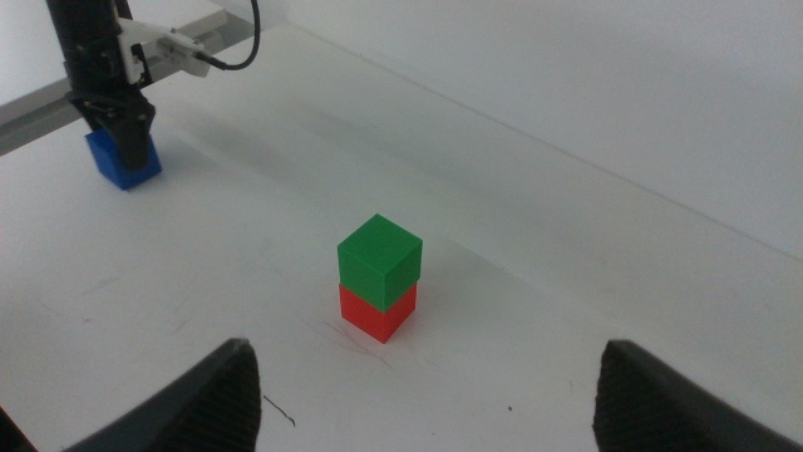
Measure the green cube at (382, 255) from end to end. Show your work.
True size ≈ 6.9 cm
Edge pixels: (356, 294), (402, 228)
Size in pixels = √((402 - 356)² + (294 - 228)²) = 80 px
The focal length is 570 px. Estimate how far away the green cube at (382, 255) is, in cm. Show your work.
Distance from the camera = focal length · true size / size in pixels = 570 · 6.9 / 80 = 49.2 cm
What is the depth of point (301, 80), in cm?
79.4
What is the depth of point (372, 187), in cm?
65.2
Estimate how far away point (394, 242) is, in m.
0.46
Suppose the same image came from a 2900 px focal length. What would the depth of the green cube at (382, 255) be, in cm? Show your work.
Distance from the camera = focal length · true size / size in pixels = 2900 · 6.9 / 80 = 250.1 cm
